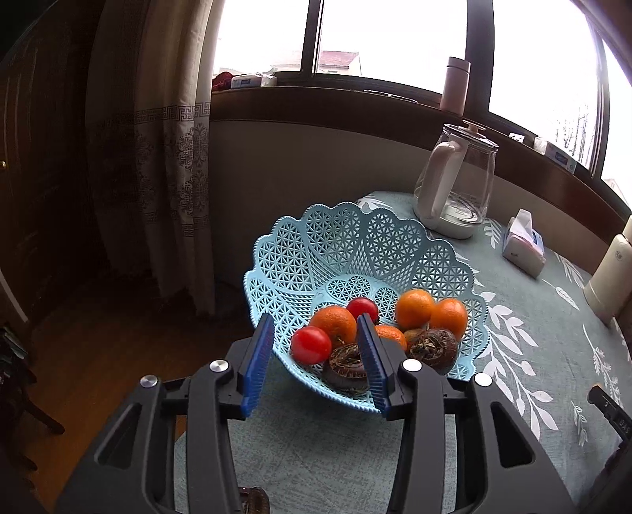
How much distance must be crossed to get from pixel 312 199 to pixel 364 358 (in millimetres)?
667

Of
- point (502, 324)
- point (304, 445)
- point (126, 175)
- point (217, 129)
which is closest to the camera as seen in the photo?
point (304, 445)

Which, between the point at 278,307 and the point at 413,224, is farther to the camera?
the point at 413,224

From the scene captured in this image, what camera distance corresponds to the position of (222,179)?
0.816m

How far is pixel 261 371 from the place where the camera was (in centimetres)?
9.1

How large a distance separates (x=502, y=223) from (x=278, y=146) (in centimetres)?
68.9

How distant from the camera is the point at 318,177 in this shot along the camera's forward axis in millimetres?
680

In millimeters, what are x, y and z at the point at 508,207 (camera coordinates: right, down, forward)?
(527, -140, 488)

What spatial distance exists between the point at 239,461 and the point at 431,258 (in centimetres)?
26.4

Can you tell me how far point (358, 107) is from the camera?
536 millimetres

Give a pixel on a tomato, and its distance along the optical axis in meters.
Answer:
(311, 345), 0.154 meters

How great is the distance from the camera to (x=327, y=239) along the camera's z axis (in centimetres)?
26.7

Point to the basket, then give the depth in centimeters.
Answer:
[348,241], 27.5 centimeters

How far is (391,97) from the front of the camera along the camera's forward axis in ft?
1.609

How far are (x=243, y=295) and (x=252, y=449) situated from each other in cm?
104.7

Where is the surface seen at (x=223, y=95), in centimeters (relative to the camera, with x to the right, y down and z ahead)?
(-30.5, -55.3, 64.3)

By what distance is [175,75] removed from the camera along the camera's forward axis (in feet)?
1.691

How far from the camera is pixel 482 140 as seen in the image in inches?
11.54

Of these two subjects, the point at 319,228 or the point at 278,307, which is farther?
the point at 319,228
